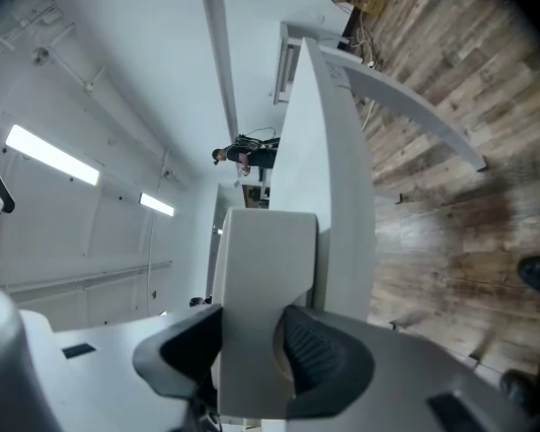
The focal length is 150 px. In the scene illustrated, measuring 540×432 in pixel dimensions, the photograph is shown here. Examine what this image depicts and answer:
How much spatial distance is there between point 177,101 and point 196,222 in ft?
10.728

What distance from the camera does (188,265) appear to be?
4.041 metres

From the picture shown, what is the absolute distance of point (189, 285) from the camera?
391.7 cm

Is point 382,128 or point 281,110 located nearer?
point 382,128

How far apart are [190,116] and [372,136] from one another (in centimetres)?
264.4

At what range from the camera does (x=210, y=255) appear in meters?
4.224

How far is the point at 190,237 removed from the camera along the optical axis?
13.817 feet

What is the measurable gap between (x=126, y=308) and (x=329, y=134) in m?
4.356

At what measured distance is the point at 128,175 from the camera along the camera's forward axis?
2.159 meters

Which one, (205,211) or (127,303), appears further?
(205,211)

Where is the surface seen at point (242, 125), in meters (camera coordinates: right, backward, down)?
(-0.469, -2.589, -1.665)

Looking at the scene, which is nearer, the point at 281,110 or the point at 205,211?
the point at 281,110

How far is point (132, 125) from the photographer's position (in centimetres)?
186.4

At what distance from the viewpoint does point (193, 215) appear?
4342mm

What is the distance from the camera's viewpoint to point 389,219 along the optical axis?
0.848m

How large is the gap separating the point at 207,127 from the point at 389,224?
3.022 meters

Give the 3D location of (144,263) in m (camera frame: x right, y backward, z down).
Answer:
(-2.972, -2.842, 1.073)

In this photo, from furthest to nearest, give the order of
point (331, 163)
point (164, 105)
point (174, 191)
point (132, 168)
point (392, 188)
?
1. point (174, 191)
2. point (132, 168)
3. point (164, 105)
4. point (392, 188)
5. point (331, 163)

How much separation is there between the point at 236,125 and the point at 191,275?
13.388 feet

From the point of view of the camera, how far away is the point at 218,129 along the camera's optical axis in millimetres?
2580

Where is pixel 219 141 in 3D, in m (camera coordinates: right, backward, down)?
(-1.013, -2.927, -1.556)

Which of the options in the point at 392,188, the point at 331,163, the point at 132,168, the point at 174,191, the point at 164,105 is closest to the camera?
the point at 331,163

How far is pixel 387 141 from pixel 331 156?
114.9 centimetres
